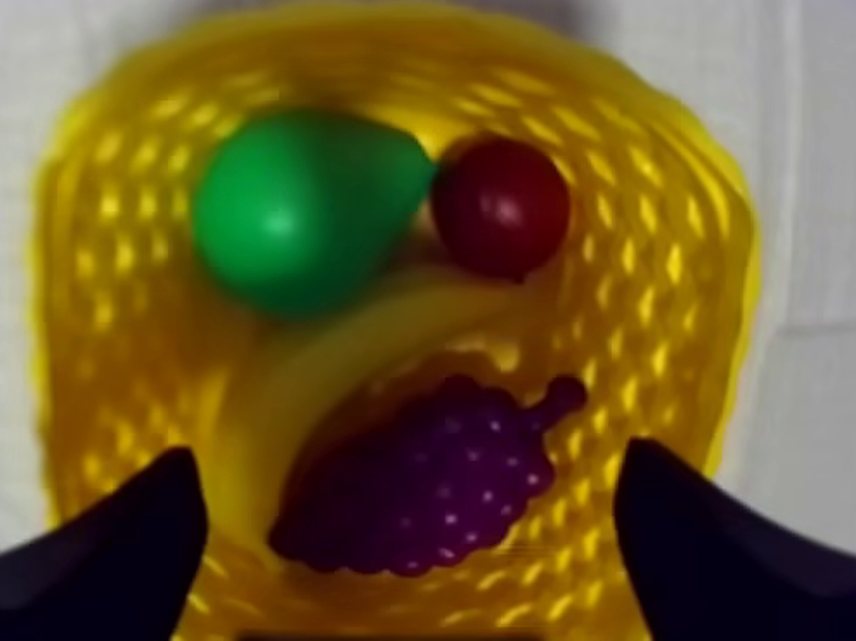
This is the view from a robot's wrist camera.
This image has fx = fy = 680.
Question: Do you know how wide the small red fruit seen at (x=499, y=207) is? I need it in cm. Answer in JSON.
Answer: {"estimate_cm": 4.5}

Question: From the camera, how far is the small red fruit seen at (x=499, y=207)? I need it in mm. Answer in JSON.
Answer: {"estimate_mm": 212}

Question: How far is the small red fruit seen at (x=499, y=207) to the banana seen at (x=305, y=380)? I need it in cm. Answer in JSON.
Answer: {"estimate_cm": 8.7}

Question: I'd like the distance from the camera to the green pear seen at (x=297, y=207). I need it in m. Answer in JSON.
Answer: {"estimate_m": 0.187}

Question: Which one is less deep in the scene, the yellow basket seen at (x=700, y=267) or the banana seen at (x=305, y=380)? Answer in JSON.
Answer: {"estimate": "yellow basket"}

